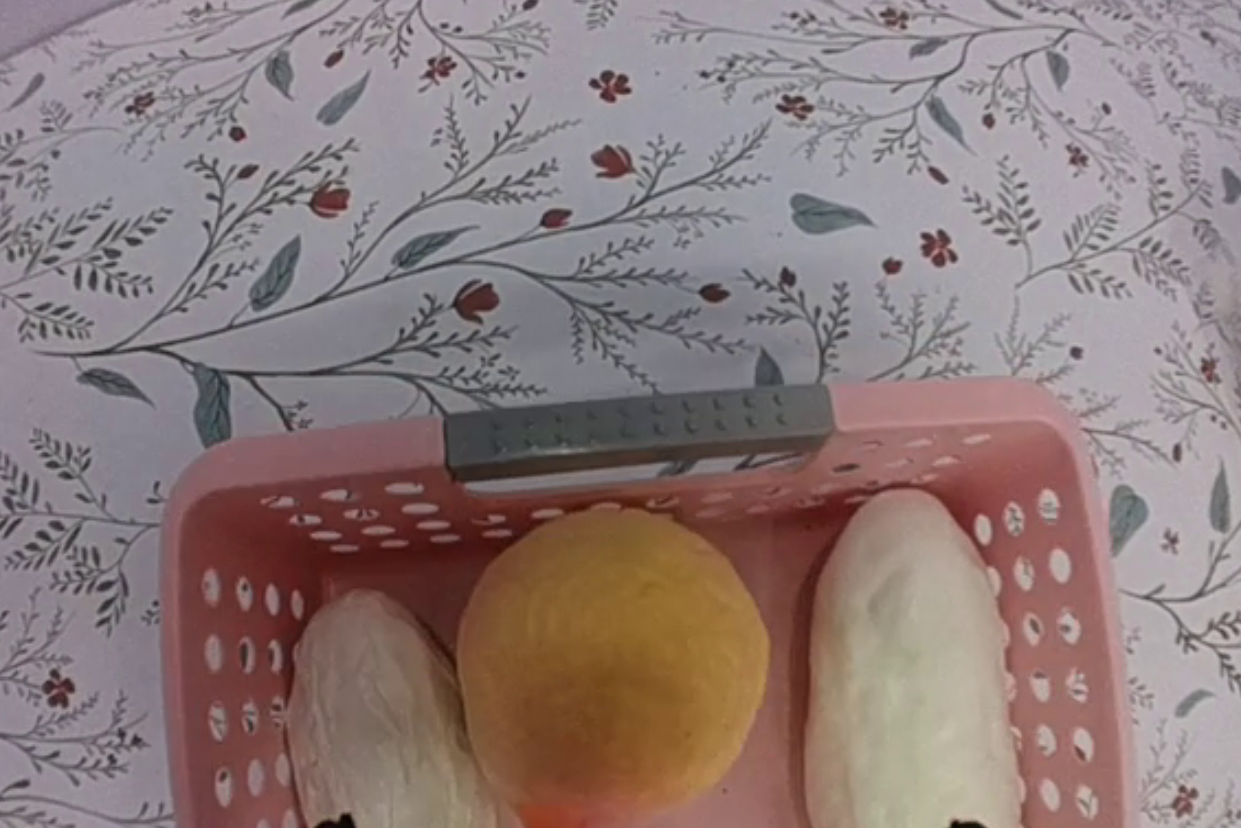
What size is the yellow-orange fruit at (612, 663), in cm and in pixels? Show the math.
Actual size: about 7.0 cm
Endpoints: (468, 728), (751, 602)
Size in pixels = sqrt((751 - 468)^2 + (728 - 602)^2) = 310 px
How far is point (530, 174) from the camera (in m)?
0.253
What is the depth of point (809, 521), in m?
0.225
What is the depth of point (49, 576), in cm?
20.7
